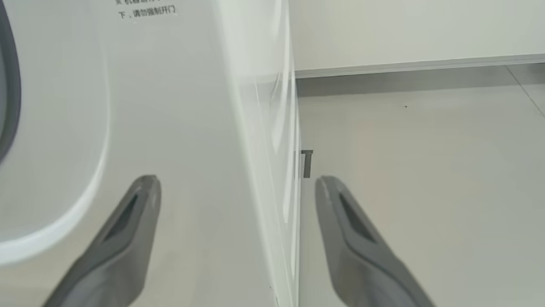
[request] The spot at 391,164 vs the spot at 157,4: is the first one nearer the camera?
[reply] no
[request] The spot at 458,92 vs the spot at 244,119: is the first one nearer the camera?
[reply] no
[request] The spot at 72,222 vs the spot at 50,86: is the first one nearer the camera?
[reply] no
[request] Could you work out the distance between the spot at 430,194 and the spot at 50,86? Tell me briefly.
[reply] Around 23.1 inches, point to point.
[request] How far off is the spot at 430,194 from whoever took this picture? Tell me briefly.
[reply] The spot at 430,194 sits about 26.1 inches away.
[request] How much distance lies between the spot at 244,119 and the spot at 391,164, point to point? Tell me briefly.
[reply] About 21.7 inches, straight-line.
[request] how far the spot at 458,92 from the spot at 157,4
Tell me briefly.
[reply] It comes to 32.8 inches.
